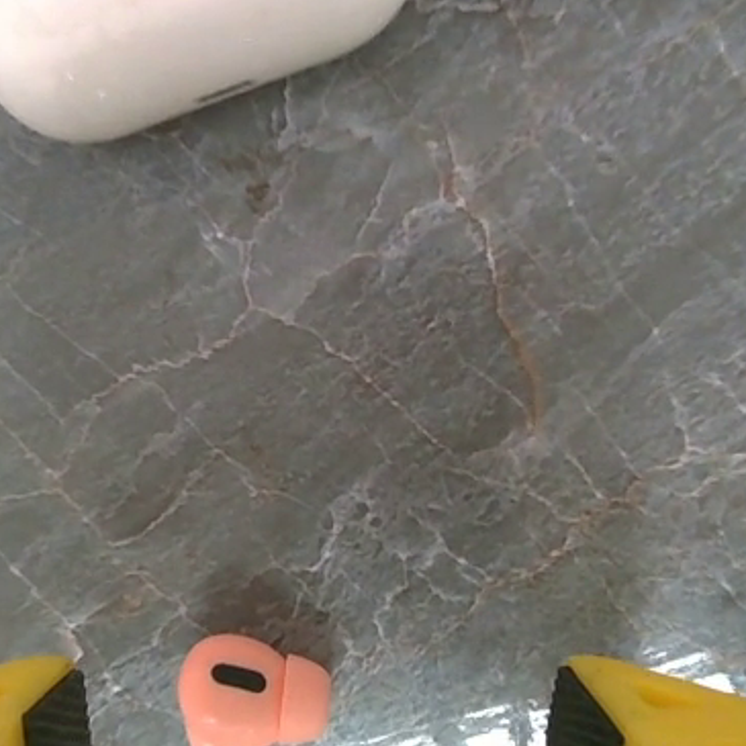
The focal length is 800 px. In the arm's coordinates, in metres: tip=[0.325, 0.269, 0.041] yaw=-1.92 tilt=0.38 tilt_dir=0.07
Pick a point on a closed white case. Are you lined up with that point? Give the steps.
Closed white case: pixel (164, 1)
Going straight down, the gripper lands at: (343, 613)
Error right in the image: about -0.020 m
Error up in the image: about 0.080 m
Image right, in the arm's axes = (cos(yaw), sin(yaw)) = (cos(-1.92), sin(-1.92)) = (-0.342, -0.940)
Image up, in the arm's axes = (-sin(yaw), cos(yaw)) = (0.940, -0.342)
Move = error right * image right + error up * image up = -0.020 * (-0.342, -0.940) + 0.080 * (0.940, -0.342) = (0.082, -0.009) m
New position = tip + move = (0.325, 0.269) + (0.082, -0.009) = (0.407, 0.260) m
Length of the move = sqrt(0.082^2 + (-0.009)^2) = 0.082 m
Lined up (within 0.02 m)? 0.082 >= 0.02, so no
